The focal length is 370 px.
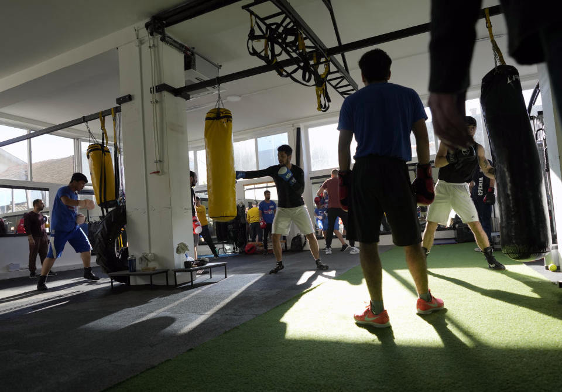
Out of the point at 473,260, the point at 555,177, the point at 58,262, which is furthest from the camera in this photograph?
the point at 58,262

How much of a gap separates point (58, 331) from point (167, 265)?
2.20 metres

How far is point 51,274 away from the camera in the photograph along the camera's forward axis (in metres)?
8.61

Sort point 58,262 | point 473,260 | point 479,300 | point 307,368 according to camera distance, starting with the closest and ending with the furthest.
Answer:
point 307,368 → point 479,300 → point 473,260 → point 58,262

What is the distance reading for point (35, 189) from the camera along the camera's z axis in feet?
32.5

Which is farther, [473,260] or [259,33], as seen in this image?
[259,33]

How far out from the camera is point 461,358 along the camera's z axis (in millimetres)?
1693

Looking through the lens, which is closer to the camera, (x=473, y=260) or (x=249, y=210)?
(x=473, y=260)

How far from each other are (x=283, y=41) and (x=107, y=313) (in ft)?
11.4

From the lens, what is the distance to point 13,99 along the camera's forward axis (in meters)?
7.66

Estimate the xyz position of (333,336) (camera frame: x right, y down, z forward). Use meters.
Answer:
(0.31, 0.82, 2.17)

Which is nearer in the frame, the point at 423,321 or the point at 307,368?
the point at 307,368

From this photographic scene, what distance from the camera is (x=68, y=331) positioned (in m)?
2.89

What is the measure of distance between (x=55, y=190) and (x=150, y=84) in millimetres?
6653

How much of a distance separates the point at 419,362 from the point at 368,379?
299 mm

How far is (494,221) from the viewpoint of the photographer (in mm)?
8891

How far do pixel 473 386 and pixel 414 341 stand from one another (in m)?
0.57

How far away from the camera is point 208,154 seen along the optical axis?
13.9 feet

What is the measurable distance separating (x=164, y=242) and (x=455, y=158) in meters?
3.80

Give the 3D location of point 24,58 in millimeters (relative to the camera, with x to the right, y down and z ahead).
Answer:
(-4482, -2407, 6477)

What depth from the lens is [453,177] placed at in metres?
4.04

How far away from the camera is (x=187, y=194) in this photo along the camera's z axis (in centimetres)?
543

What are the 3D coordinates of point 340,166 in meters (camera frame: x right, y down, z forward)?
(0.40, -0.20, 2.51)
